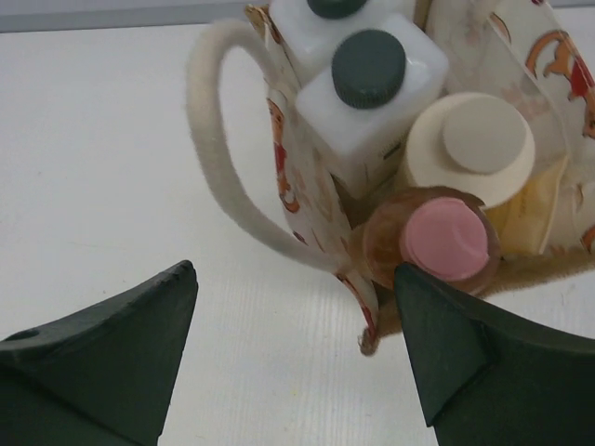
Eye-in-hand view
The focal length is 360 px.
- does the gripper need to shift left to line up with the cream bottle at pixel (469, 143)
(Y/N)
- N
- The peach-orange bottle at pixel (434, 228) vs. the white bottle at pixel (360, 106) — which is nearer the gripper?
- the peach-orange bottle
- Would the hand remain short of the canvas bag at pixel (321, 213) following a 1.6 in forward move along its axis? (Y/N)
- Y
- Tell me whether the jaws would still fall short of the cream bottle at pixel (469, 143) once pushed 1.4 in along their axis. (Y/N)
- Y
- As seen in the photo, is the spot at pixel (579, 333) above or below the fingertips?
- below
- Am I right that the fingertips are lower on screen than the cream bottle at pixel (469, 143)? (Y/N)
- Y
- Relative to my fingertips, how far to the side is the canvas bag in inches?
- right by 0.7 in
